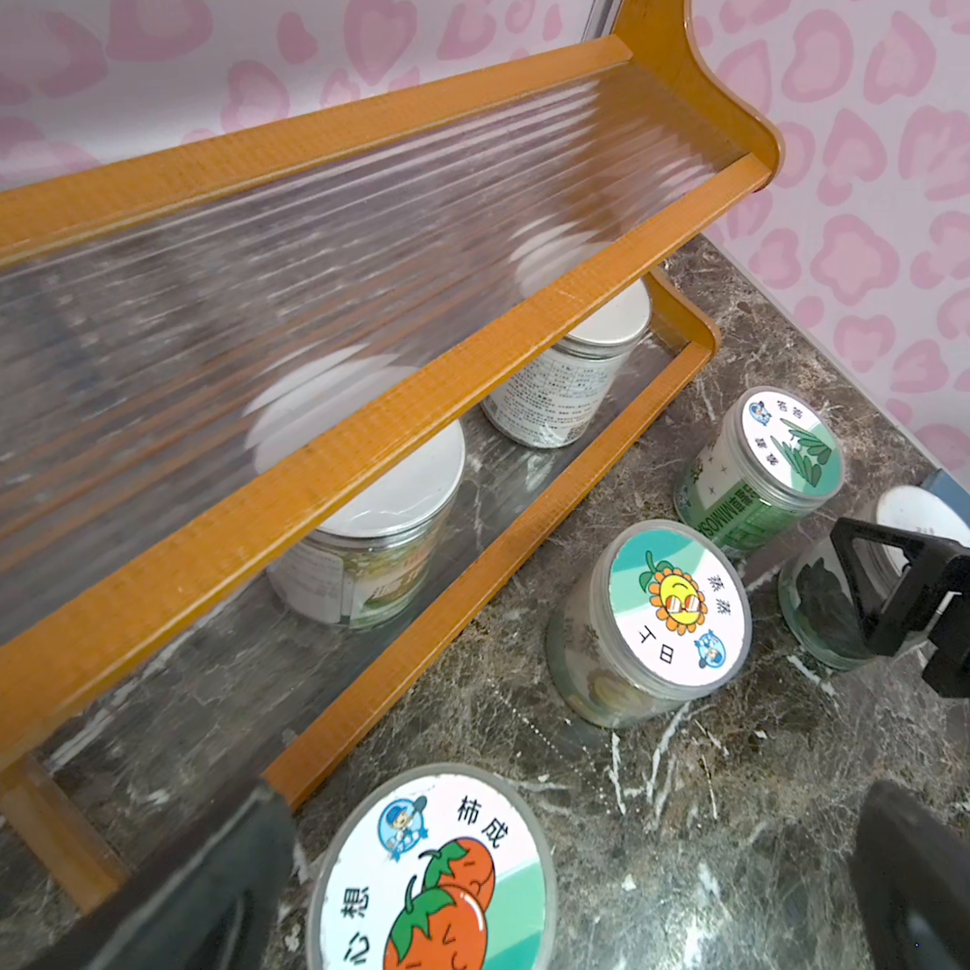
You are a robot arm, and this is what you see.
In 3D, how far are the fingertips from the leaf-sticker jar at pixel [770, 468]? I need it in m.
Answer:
0.298m
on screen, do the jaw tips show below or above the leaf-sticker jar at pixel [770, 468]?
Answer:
Below
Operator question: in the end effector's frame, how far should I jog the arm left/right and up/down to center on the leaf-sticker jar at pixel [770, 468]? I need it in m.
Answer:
Right by 0.125m, down by 0.071m
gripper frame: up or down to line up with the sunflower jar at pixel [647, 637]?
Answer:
Down
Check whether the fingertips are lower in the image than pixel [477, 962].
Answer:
No
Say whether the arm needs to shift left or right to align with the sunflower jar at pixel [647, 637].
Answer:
Right
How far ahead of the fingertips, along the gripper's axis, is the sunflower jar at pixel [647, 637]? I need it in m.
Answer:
0.151m
